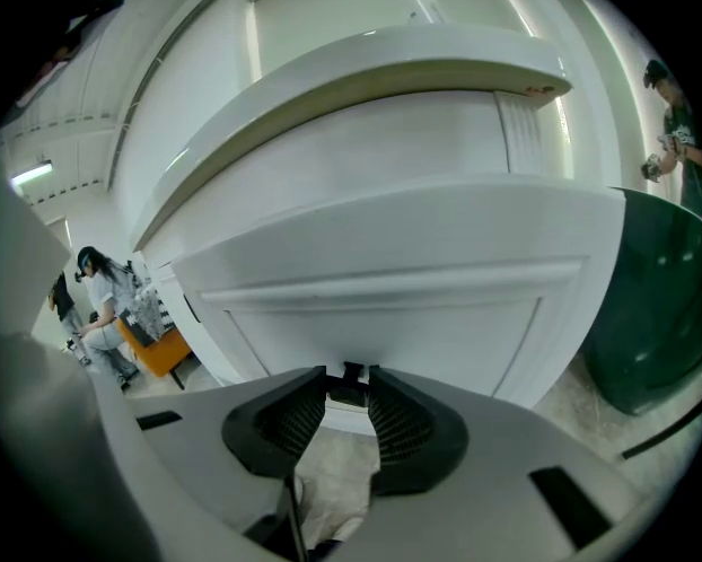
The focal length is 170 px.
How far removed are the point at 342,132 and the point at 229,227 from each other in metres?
0.204

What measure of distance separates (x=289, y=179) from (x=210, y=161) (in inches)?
4.35

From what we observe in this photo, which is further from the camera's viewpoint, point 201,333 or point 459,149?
point 201,333

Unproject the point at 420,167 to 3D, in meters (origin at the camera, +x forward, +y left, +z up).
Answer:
(0.134, -0.064, 0.105)

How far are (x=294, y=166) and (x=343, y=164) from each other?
0.057 m

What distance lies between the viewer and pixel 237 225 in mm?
211

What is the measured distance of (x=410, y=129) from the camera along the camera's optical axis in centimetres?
11.9

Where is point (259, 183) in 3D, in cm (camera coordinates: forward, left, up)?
(17.6, 11.3, 12.1)

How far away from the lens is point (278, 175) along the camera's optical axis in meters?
0.167

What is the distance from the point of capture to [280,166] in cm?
16.2

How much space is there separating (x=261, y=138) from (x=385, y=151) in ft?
0.443

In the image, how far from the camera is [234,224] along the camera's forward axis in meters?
0.212

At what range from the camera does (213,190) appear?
193 millimetres

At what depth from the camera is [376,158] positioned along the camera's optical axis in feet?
0.457

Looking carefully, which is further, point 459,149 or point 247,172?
point 247,172

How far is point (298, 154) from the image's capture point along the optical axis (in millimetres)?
152

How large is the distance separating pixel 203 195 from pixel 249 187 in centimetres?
10.7

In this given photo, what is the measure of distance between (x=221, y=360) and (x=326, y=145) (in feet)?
2.189

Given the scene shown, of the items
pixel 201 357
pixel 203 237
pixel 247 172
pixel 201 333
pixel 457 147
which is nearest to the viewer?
pixel 457 147

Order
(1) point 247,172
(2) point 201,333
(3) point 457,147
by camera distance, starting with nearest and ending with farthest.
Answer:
(3) point 457,147
(1) point 247,172
(2) point 201,333

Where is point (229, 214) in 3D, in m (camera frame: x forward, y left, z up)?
(0.207, 0.177, 0.097)

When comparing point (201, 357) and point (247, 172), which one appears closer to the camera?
point (247, 172)

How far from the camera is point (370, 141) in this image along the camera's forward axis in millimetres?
133
